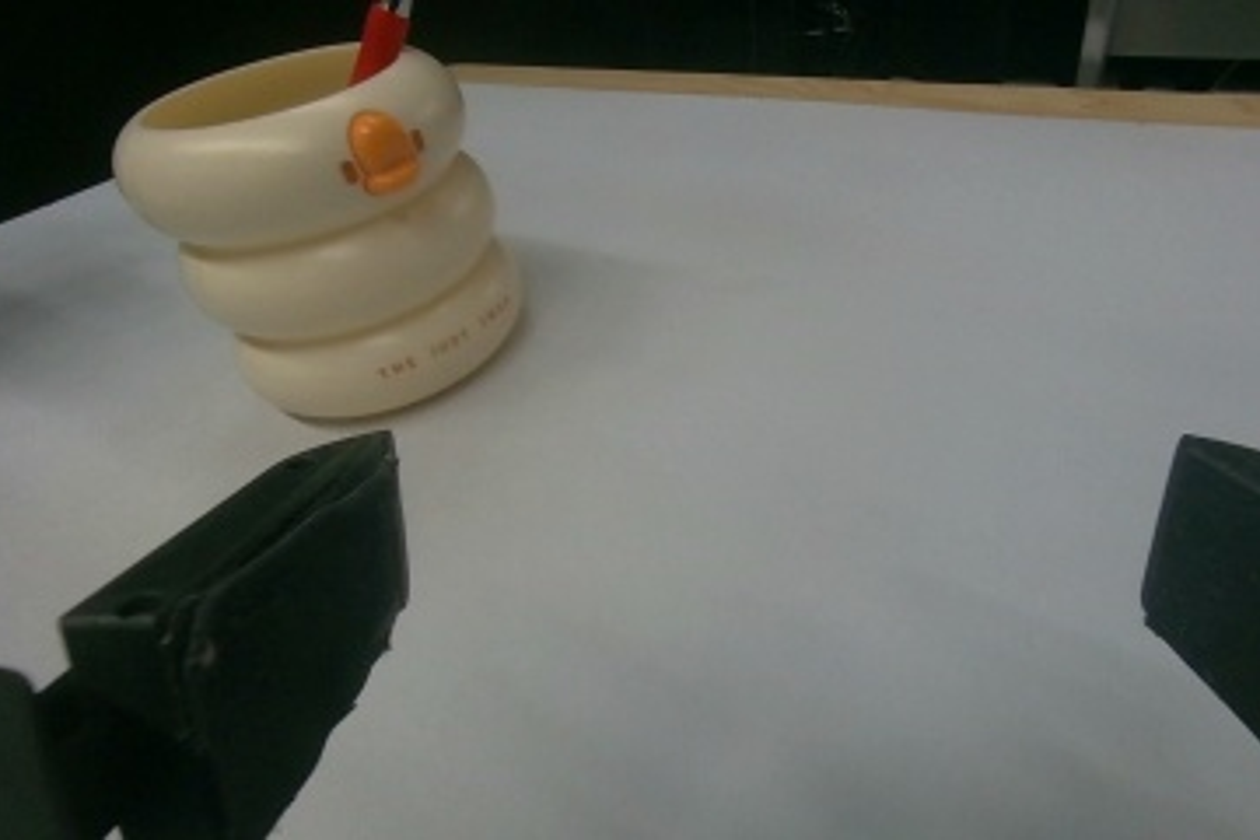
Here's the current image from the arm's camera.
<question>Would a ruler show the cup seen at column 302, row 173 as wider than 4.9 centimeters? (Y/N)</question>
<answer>Y</answer>
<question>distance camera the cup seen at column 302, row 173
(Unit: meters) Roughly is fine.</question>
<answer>Roughly 0.20 meters from the viewpoint.</answer>
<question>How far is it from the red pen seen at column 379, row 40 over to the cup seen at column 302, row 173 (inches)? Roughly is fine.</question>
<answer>roughly 2 inches</answer>
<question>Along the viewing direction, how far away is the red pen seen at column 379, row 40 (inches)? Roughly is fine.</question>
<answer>9 inches from the camera.</answer>
